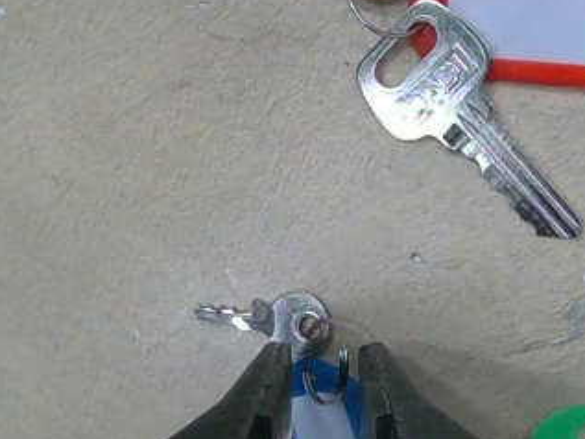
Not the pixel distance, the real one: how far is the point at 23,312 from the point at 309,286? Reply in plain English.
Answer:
The distance separating the point at 23,312 and the point at 309,286 is roughly 7.9 centimetres.
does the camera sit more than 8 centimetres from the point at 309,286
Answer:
Yes.
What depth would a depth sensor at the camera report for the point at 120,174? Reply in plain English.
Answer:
In camera coordinates, the point at 120,174 has a depth of 17.2 centimetres.
